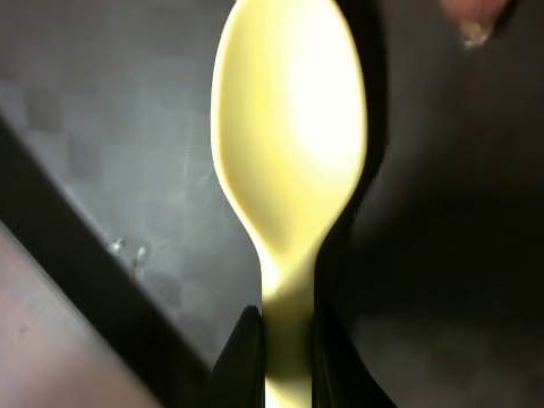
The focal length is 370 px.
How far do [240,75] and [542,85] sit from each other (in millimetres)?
65

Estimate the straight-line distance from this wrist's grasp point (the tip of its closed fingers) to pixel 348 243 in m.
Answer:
0.030

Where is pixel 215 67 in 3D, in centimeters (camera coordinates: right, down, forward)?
(-1.3, -3.2, 8.6)

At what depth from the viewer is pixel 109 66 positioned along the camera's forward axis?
0.094 m

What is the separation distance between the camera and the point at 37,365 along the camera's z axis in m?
0.146

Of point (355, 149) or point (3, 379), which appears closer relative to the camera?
point (355, 149)

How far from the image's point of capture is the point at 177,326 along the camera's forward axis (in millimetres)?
120

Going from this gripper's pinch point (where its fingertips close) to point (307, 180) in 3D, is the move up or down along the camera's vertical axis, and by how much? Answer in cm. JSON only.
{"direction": "up", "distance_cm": 4.0}

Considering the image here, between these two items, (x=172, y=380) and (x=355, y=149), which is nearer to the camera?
(x=355, y=149)

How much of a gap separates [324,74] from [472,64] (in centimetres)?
3.1

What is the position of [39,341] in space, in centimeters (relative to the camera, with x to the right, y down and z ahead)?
(-8.9, 5.3, 14.1)

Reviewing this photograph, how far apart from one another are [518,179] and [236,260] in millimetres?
74

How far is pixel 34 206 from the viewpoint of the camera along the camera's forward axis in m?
0.117

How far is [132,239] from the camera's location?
4.41 inches

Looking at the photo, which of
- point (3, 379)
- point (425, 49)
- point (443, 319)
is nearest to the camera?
point (425, 49)

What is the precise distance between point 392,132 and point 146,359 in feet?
0.364

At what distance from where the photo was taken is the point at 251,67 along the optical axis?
0.084 meters

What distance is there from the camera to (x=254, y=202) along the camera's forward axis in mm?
91

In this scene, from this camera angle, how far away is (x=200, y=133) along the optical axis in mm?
95

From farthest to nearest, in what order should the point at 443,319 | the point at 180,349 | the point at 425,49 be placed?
the point at 180,349 → the point at 443,319 → the point at 425,49

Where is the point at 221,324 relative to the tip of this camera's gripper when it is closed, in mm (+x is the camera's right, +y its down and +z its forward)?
(-18, 3, 21)

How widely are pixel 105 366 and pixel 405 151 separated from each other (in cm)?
12.9

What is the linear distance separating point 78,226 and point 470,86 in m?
0.114

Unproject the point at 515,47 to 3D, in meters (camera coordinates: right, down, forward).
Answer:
(0.050, -0.032, 0.073)

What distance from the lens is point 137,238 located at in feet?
0.365

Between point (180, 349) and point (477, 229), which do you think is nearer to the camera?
point (477, 229)

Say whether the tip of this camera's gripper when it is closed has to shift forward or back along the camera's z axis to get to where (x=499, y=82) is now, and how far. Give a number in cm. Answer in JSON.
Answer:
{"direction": "back", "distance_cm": 1.9}
